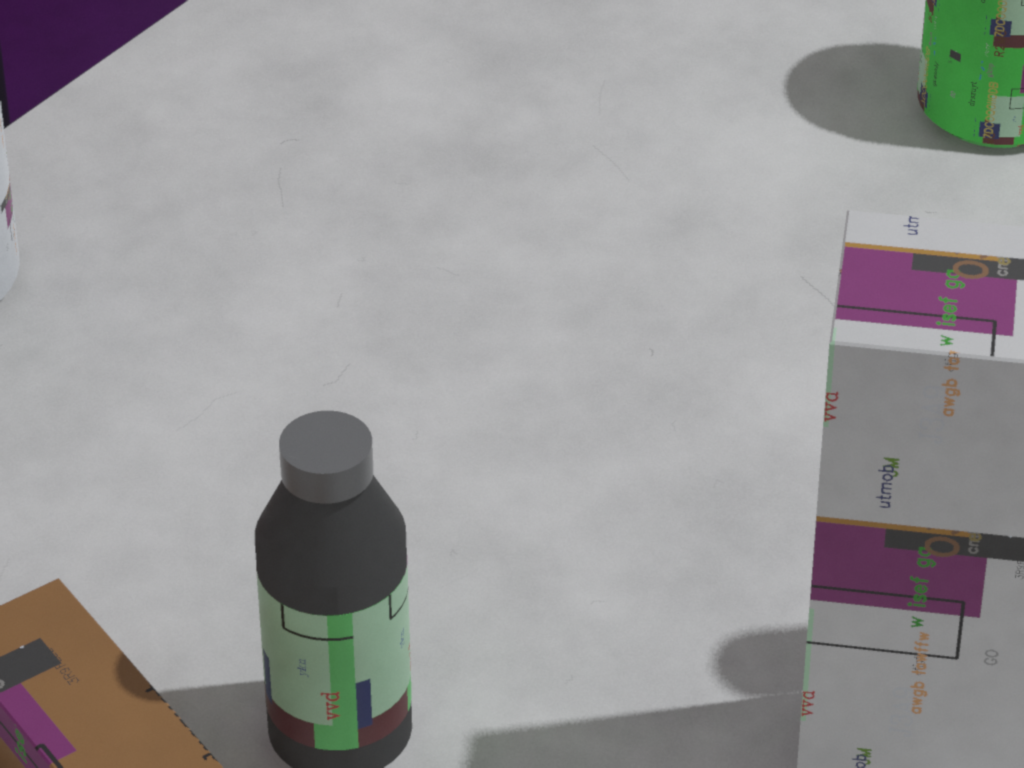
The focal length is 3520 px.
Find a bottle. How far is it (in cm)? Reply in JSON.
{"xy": [333, 601], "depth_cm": 114.0}
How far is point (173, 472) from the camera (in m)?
1.31
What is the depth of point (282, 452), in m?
1.12
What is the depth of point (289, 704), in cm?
117.9
